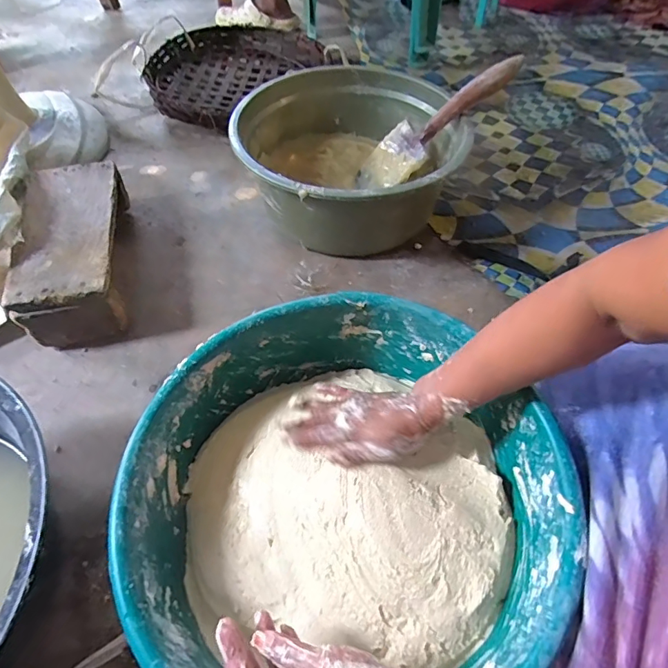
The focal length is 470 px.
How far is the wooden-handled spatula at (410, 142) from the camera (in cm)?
85.6
